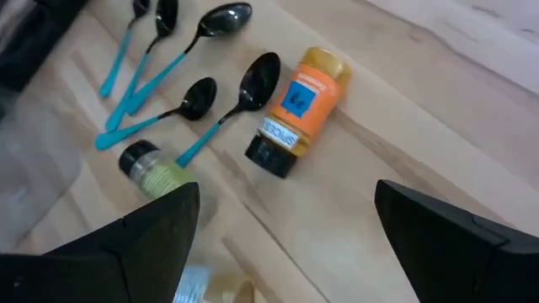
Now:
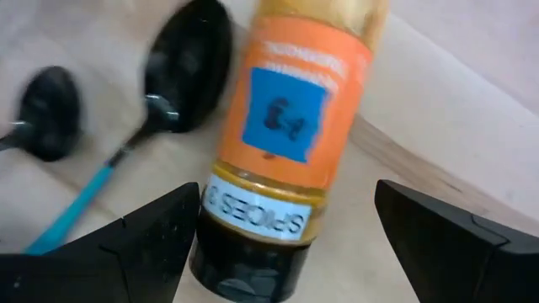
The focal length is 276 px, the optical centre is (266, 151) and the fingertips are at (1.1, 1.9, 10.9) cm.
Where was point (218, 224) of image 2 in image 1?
[262, 134]
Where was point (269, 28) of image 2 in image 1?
[302, 68]
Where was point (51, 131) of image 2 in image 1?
[199, 104]
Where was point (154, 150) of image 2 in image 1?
[239, 118]
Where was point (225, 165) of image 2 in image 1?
[272, 113]
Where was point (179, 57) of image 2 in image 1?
[257, 75]
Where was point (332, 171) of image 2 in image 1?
[313, 127]
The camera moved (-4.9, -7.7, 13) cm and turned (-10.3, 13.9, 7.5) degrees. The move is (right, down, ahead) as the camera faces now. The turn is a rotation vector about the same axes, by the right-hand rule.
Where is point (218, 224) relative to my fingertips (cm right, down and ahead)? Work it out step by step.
In image 1: (262, 134)
Lens distortion: small
Without the rotation = (262, 134) rotated by (10.3, -13.9, -7.5) degrees = (187, 87)
Parallax in y = 87 − 224 = -137 px
Pixels from centre = 87 − 151 = -64 px
Depth = (focal length × move down − pixels from centre × move ahead) / parallax = (276 × (-7.7) − (-64) × 13) / (-137) = (-2125.2 − (-832)) / (-137) = -1293.2 / (-137) = 9.4 cm
Right of the camera = (x − centre x) × depth / focal length = (218 − 266) × 9.4 / 276 = -1.6 cm
Down from the camera = (y − centre y) × depth / focal length = (224 − 151) × 9.4 / 276 = 2.5 cm
Offset = (right, down, depth) − fingertips = (-1.6, 2.5, 9.4) − (1.1, 1.9, 10.9) = (-2.7, 0.6, -1.5) cm
Between the fingers? maybe
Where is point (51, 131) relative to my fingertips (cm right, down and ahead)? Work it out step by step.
In image 1: (199, 104)
Lens distortion: small
Without the rotation = (199, 104) rotated by (10.3, -13.9, -7.5) degrees = (106, 59)
Parallax in y = 59 − 131 = -72 px
Pixels from centre = 59 − 151 = -92 px
Depth = (focal length × move down − pixels from centre × move ahead) / parallax = (276 × (-7.7) − (-92) × 13) / (-72) = (-2125.2 − (-1196)) / (-72) = -929.2 / (-72) = 12.9 cm
Right of the camera ≈ -10.2 cm
Down from the camera ≈ -0.9 cm
Offset = (right, down, depth) − fingertips = (-10.2, -0.9, 12.9) − (1.1, 1.9, 10.9) = (-11.3, -2.8, 2.0) cm
Between the fingers? no
